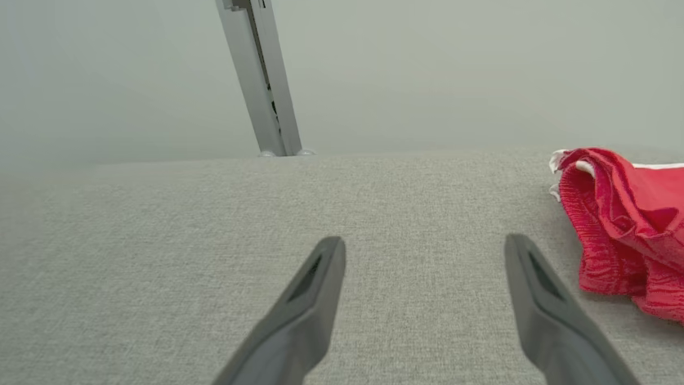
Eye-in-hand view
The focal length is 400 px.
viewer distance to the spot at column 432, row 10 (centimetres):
58
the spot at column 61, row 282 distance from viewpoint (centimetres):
27
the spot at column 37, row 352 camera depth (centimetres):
23
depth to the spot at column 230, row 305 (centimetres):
23
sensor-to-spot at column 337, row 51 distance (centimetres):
64
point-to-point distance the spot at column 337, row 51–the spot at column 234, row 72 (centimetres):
17
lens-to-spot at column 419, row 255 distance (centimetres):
25
